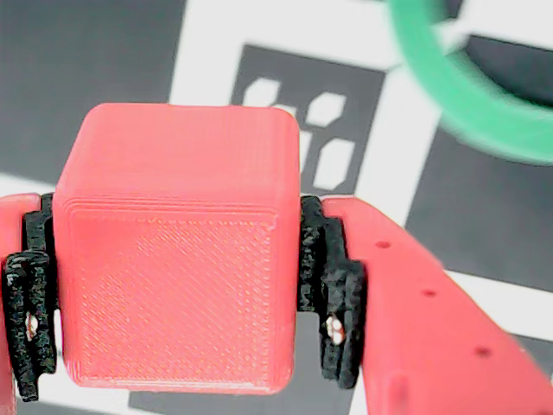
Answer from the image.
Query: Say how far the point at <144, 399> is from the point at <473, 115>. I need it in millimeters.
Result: Roughly 115 mm in a straight line.
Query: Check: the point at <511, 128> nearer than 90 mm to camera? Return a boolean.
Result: False
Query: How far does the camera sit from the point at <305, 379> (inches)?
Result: That's 5.9 in.
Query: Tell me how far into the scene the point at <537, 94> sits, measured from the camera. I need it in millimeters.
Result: Somewhere near 118 mm.
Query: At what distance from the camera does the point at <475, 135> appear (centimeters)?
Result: Roughly 12.2 cm from the viewpoint.
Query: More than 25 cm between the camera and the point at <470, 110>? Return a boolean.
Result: False
